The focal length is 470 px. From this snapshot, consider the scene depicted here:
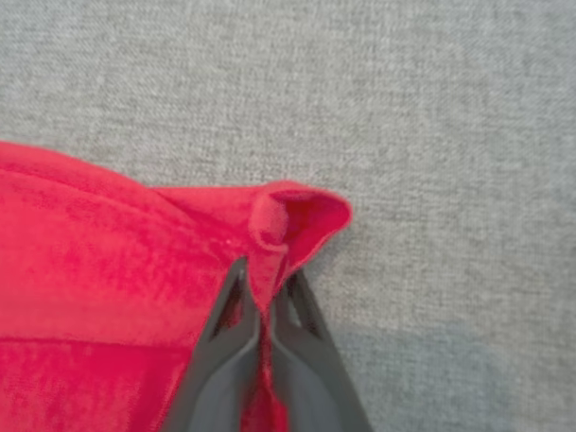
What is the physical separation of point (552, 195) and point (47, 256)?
0.108 metres

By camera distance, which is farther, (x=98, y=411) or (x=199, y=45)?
(x=199, y=45)

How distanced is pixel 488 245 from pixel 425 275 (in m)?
0.015

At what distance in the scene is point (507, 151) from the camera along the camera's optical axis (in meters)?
0.106

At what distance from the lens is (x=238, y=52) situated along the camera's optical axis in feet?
0.376

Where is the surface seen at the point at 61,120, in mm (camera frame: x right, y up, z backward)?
(-55, 23, -110)

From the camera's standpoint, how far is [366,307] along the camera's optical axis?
0.314 ft

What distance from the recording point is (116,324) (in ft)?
0.299

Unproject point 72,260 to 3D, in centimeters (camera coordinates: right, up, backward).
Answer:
(-4.6, -1.0, -9.6)

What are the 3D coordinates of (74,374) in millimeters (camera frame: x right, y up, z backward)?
(-43, -32, -89)

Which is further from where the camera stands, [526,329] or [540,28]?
[540,28]

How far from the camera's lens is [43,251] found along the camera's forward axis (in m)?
0.097

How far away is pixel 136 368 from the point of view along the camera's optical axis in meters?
0.089

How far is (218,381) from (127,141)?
0.064 meters

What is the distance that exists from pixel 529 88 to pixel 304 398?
0.087m

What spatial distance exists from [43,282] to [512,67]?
115 millimetres

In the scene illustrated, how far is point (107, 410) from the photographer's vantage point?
87mm

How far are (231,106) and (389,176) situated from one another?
0.130 feet

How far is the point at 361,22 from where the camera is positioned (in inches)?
4.60

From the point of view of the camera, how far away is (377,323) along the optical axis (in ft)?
0.312
